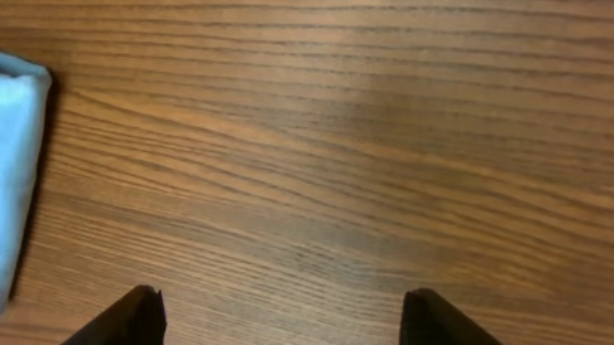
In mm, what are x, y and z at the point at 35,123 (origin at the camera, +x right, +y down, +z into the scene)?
(-172, -31, 294)

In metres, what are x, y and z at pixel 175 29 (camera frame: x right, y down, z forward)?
(-0.078, -0.085, 0.280)

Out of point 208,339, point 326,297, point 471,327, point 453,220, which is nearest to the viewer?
point 471,327

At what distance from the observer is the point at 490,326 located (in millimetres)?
301

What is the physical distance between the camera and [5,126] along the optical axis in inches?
11.89

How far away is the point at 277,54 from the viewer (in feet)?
0.90

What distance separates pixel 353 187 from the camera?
11.42 inches

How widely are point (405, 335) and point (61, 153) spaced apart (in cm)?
28.4

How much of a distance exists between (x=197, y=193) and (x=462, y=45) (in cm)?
17.9

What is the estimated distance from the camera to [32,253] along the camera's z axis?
336 mm

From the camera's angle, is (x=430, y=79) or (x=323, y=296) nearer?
(x=430, y=79)

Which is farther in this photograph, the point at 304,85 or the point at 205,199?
the point at 205,199

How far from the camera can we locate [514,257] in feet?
0.94

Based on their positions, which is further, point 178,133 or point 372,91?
point 178,133

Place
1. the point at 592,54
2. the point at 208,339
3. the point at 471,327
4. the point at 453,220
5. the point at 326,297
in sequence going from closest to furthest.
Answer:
the point at 471,327, the point at 592,54, the point at 453,220, the point at 326,297, the point at 208,339

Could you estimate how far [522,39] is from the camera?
10.07 inches

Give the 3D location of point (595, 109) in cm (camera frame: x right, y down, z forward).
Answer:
(15.1, -3.3, 26.0)

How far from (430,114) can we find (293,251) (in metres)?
0.12

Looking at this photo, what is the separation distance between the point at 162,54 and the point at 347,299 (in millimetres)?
189

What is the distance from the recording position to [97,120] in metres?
0.30

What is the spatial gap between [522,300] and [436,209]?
7.3 cm

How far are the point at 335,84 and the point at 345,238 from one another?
3.67 inches

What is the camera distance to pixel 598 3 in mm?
246
